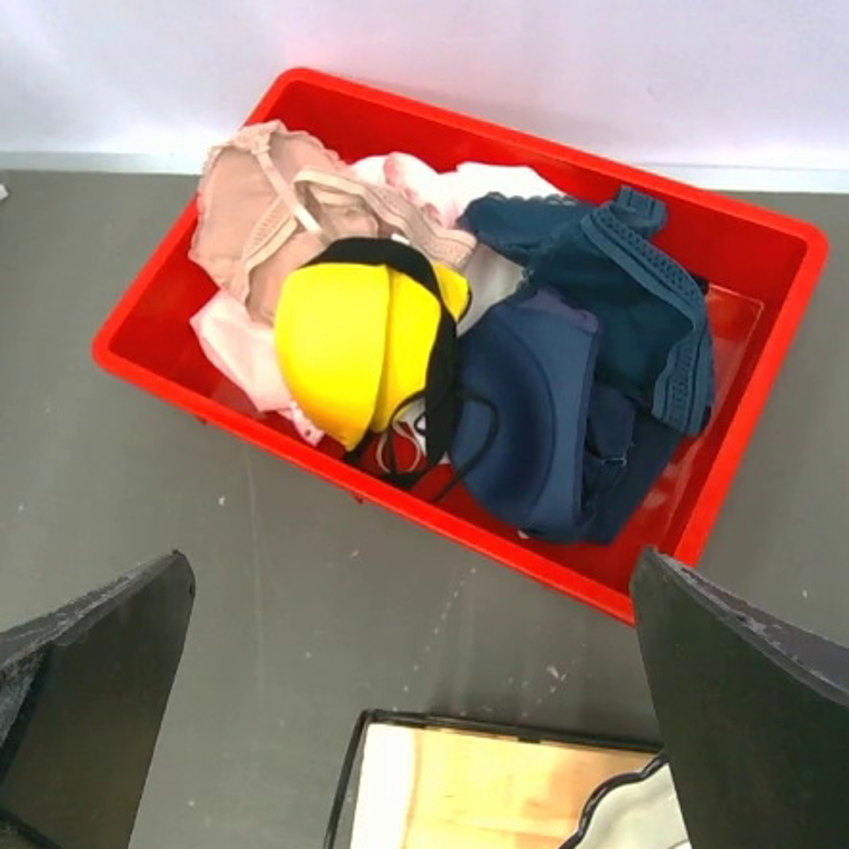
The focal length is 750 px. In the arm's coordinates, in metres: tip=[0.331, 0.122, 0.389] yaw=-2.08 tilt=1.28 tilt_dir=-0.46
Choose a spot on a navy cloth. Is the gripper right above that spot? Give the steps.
Navy cloth: at (585, 250)
Where the gripper would land: (500, 717)
Error right in the image ~ 0.066 m
Error up in the image ~ 0.250 m
Image right, in the arm's axes = (cos(yaw), sin(yaw)) = (cos(-2.08), sin(-2.08)) = (-0.487, -0.873)
Image up, in the arm's axes = (-sin(yaw), cos(yaw)) = (0.873, -0.487)
Move = error right * image right + error up * image up = 0.066 * (-0.487, -0.873) + 0.250 * (0.873, -0.487) = (0.186, -0.179) m
Goal = tip + move = (0.331, 0.122) + (0.186, -0.179) = (0.517, -0.057) m
Distance to move = sqrt(0.186**2 + (-0.179)**2) = 0.258 m
Lined up (within 0.02 m)? 0.258 >= 0.02, so no
